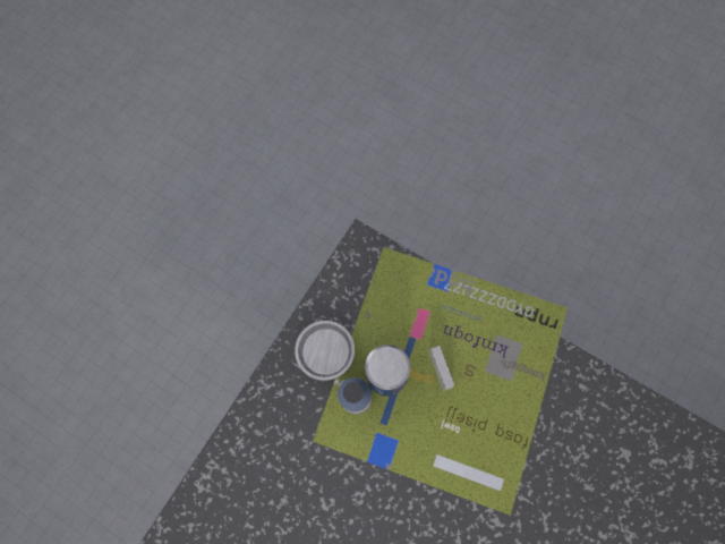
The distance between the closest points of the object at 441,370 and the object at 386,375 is 1.8 inches.
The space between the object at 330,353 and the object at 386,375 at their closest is 1.1 inches.
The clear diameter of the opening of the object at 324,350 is 3.5 inches.
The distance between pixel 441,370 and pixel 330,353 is 7.3 inches.
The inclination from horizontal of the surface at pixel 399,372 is 1°.
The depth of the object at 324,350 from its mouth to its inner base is 0.7 inches.
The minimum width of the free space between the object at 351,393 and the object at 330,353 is 0.7 inches.
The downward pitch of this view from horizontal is 74°.
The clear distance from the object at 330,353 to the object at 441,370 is 4.8 inches.
